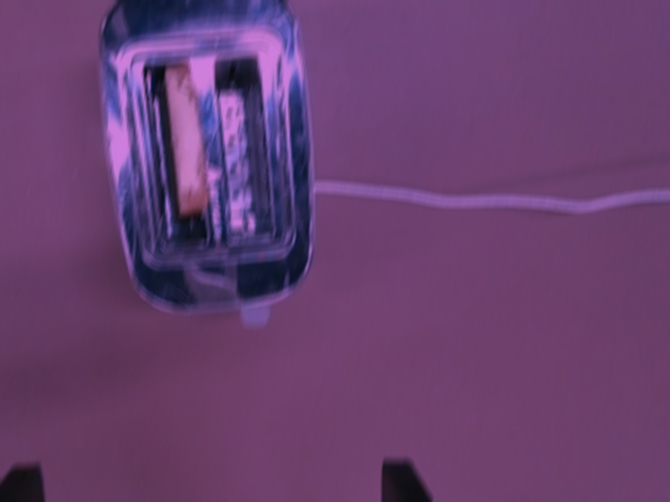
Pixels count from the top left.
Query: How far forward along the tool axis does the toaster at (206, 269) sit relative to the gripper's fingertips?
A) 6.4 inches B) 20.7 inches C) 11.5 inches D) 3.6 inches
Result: C)
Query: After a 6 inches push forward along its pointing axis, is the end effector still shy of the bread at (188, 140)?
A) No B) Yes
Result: B)
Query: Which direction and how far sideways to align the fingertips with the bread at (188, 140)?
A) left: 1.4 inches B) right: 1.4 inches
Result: A)
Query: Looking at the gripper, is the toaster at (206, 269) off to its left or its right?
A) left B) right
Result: A)
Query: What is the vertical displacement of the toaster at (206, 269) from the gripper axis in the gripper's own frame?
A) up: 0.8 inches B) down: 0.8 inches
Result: A)
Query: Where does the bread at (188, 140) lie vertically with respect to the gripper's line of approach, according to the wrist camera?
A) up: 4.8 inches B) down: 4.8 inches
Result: A)
